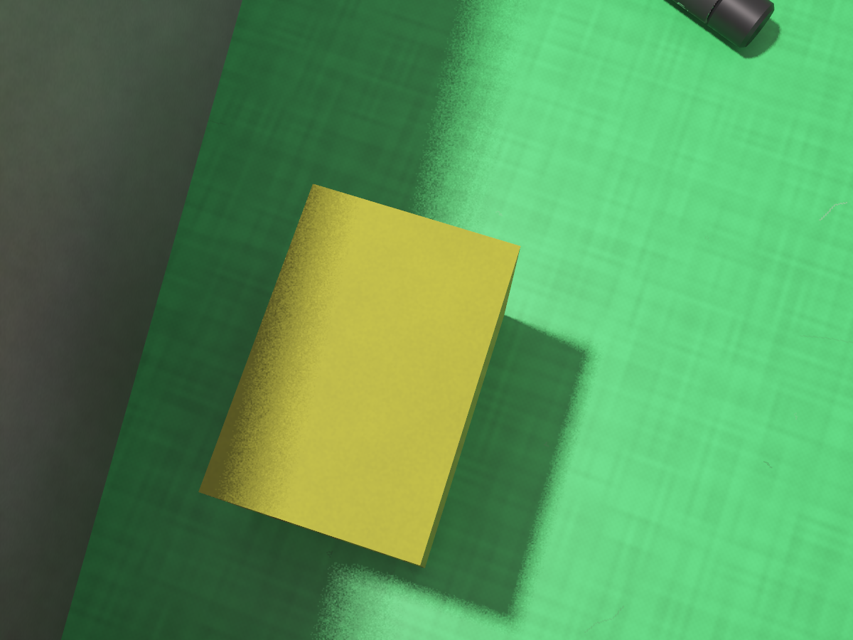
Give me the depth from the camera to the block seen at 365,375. It's 19.0 centimetres away.
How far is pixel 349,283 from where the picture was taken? About 19.4 centimetres from the camera.
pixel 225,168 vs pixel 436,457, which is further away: The farther one is pixel 225,168.
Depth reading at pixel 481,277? Around 19.4 centimetres.
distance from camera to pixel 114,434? I'd estimate 23.8 centimetres.
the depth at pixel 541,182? Its depth is about 25.5 centimetres.
